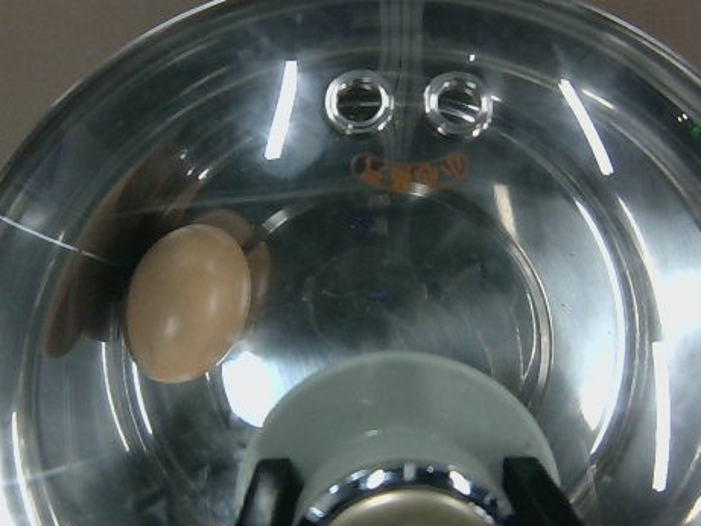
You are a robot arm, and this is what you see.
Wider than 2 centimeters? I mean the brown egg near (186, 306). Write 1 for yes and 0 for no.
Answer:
1
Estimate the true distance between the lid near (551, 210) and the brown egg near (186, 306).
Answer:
13.0 centimeters
